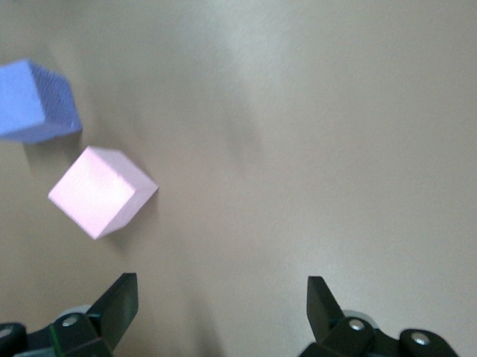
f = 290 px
Suppose the pink block @ (103, 190) were carried across to the other side of the gripper. Would the gripper then be to the left of it, as the camera sees it?
yes
Moving the pink block @ (103, 190) the greatest distance sideways to touch a side border, which border, left or right, would it touch?
right
